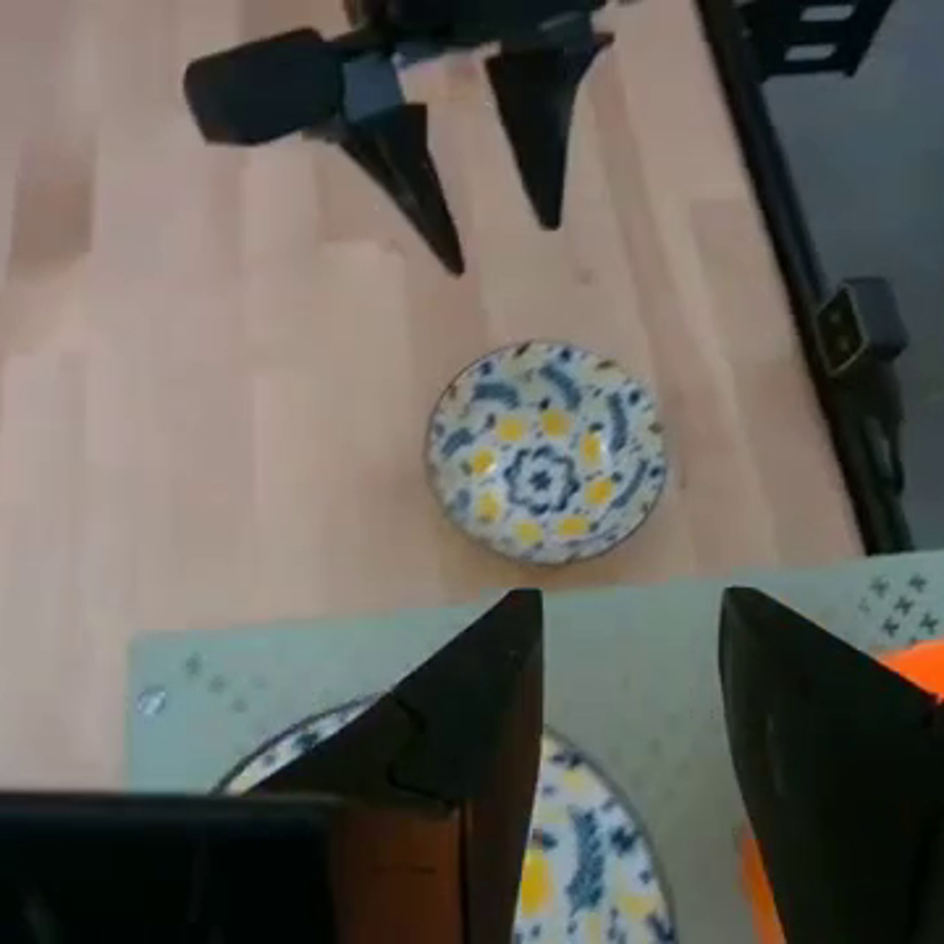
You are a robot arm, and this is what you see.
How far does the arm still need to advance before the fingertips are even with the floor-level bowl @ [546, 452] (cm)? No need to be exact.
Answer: 36 centimeters
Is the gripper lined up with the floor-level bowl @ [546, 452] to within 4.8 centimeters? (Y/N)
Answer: N
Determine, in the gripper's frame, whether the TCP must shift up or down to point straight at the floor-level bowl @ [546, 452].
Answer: down
